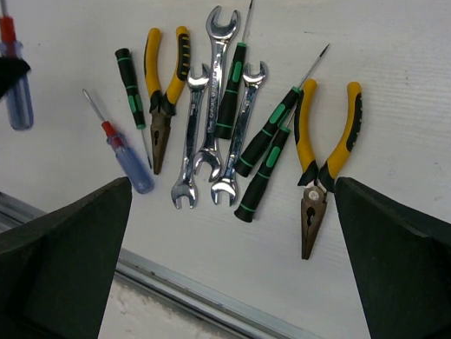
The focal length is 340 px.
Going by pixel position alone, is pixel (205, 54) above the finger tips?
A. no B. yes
B. yes
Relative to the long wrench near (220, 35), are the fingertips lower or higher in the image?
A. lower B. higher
A. lower
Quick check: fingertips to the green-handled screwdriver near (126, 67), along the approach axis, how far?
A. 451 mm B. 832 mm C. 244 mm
C. 244 mm
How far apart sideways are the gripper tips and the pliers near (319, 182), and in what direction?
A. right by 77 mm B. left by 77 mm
A. right by 77 mm
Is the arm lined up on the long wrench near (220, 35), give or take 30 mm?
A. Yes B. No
B. No
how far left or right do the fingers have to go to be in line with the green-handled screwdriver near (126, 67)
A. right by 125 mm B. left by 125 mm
B. left by 125 mm
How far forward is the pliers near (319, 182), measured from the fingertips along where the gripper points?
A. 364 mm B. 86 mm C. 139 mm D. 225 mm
B. 86 mm
